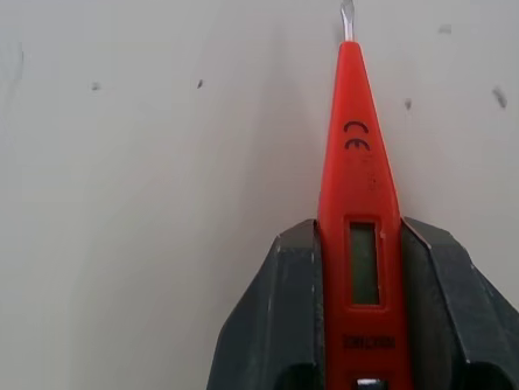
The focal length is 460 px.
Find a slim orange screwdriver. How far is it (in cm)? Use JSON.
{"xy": [358, 245], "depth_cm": 8.6}
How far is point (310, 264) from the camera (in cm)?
7.6
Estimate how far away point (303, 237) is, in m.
0.086
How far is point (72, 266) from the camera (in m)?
0.097
